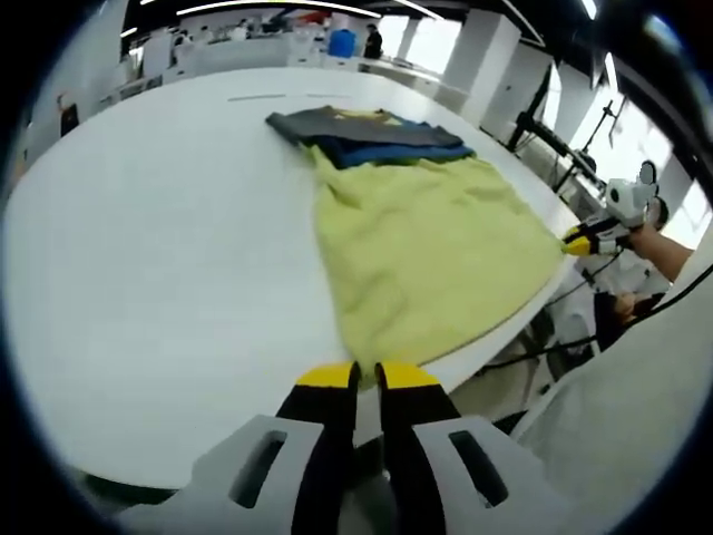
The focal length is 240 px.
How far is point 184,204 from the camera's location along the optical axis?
16.3 centimetres

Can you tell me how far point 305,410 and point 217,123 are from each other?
0.403 m

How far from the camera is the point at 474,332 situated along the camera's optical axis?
0.523 feet

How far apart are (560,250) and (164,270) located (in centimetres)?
48.1

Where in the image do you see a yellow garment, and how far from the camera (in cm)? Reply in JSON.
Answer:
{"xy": [429, 252], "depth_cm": 19.5}

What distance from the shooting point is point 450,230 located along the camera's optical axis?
0.733 feet

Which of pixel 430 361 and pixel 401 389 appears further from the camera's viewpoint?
pixel 430 361

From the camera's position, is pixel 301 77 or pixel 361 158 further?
pixel 301 77

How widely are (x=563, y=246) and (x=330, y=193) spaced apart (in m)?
0.354

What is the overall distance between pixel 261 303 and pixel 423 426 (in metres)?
0.114

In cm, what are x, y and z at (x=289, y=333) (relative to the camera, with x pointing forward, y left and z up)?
(12.8, 4.5, -4.1)

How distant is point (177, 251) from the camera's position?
136 mm

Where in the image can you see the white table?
(155,256)

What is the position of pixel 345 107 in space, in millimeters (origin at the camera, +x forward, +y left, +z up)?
(409, 41, 319)

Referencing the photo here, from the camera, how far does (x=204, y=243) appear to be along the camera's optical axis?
0.483ft

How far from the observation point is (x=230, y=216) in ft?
0.552

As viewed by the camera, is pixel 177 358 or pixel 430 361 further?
pixel 430 361

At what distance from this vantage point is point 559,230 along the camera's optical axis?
1.095 feet

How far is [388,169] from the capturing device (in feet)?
0.832
